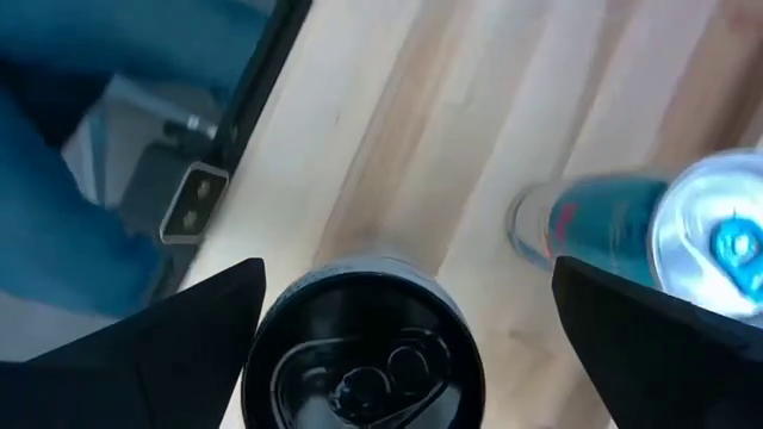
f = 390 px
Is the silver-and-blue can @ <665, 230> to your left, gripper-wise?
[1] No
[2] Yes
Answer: [1]
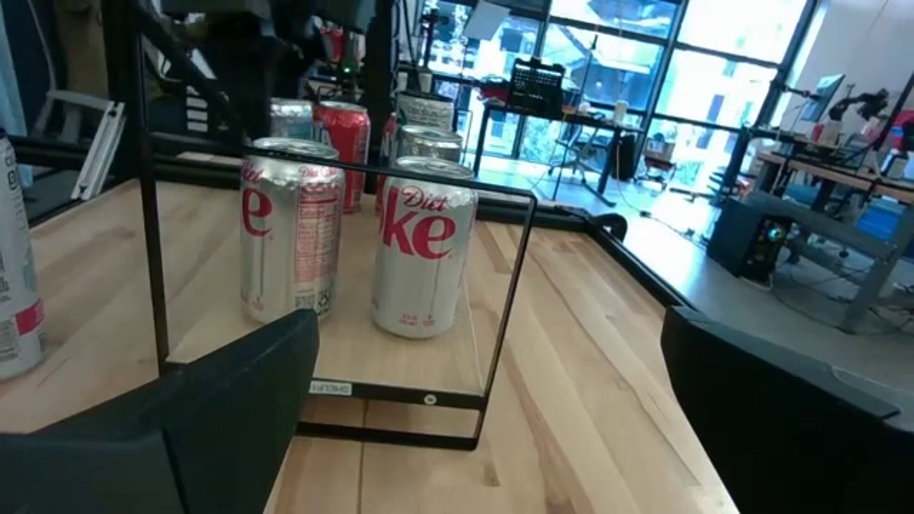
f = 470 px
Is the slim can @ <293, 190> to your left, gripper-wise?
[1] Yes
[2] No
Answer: [1]
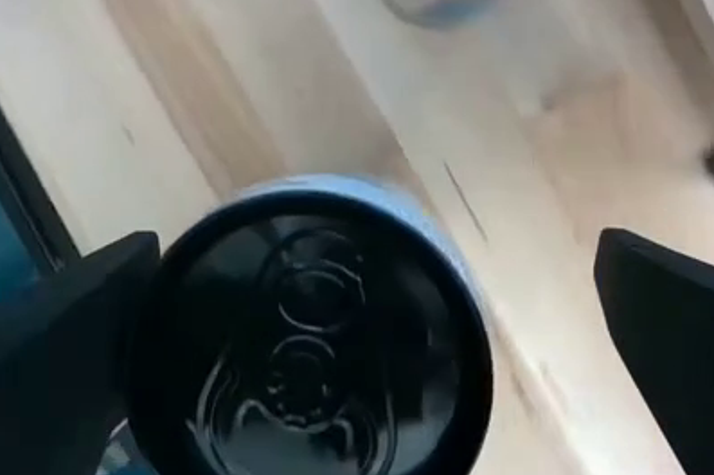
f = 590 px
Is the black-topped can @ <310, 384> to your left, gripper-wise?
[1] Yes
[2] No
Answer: [1]
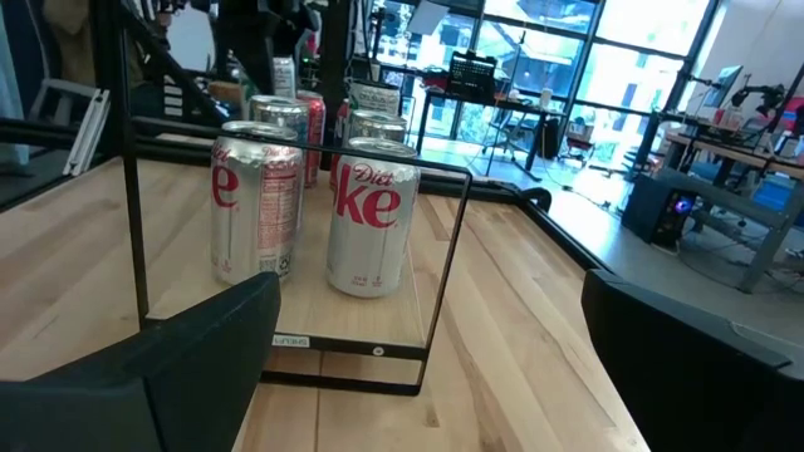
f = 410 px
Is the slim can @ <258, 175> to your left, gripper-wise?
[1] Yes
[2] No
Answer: [1]
